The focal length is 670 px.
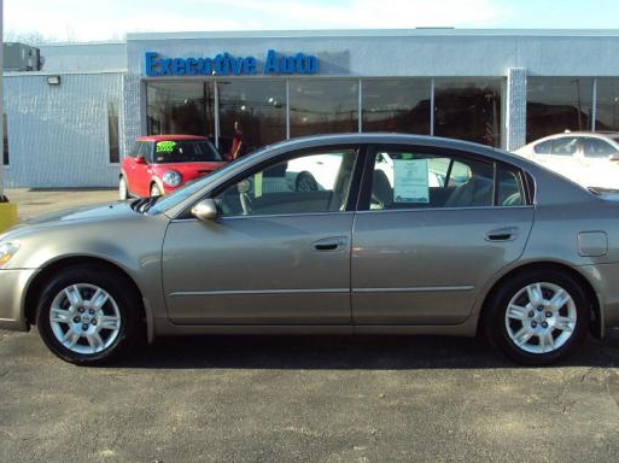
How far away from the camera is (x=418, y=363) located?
466cm

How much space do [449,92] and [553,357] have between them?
14.2m

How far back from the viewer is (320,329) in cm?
451

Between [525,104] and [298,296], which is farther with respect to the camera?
[525,104]

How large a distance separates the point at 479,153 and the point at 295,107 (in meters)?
13.7

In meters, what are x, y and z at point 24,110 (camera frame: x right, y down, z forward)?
(-8.17, -3.48, 19.35)

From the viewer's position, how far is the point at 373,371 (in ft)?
14.8

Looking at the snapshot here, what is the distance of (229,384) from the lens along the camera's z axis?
14.1 feet

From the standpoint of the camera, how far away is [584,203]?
4.51m

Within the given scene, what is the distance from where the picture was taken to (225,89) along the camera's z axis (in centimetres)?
1788

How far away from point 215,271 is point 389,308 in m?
1.17

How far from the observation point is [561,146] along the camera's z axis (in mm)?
12470

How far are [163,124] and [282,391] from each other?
15.0 metres

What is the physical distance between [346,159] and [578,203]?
1.59 metres

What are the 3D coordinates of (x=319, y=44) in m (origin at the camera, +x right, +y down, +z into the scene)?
(0.25, -4.84, 17.31)

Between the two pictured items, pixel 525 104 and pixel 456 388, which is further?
pixel 525 104

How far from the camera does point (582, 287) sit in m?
4.48

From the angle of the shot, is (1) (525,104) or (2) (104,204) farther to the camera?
(1) (525,104)

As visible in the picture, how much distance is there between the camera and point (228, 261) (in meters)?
4.38

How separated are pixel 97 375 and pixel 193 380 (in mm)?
656

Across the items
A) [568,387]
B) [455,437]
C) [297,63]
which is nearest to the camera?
[455,437]

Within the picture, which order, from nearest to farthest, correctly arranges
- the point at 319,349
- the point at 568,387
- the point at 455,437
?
the point at 455,437 → the point at 568,387 → the point at 319,349

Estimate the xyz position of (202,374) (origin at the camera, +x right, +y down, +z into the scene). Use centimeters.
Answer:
(-71, 95, 447)
